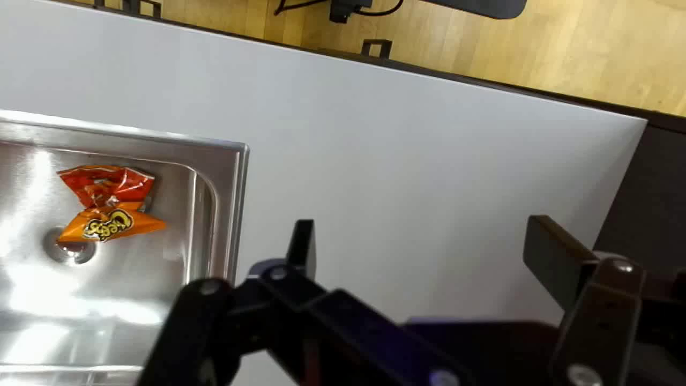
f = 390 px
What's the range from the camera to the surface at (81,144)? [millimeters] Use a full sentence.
The surface at (81,144) is at a depth of 413 millimetres.

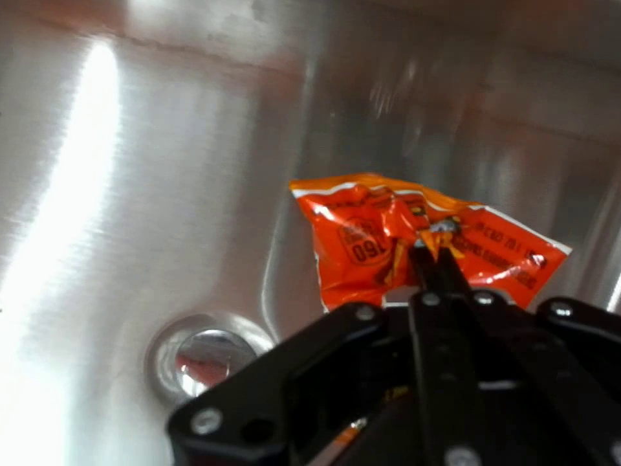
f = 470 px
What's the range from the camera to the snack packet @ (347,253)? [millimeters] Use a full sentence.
The snack packet @ (347,253) is at a depth of 169 millimetres.

